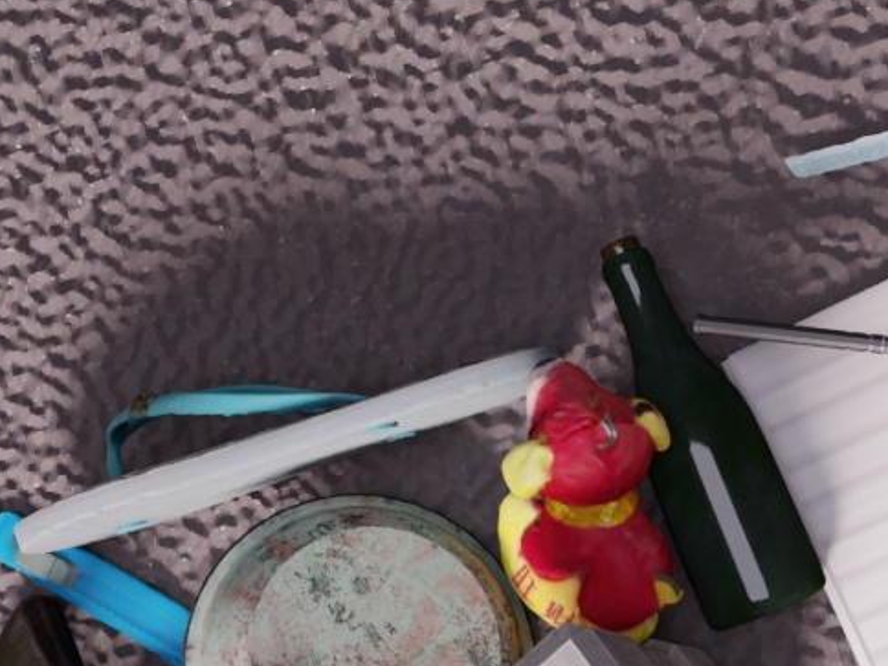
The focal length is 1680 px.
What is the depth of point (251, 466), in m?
0.718
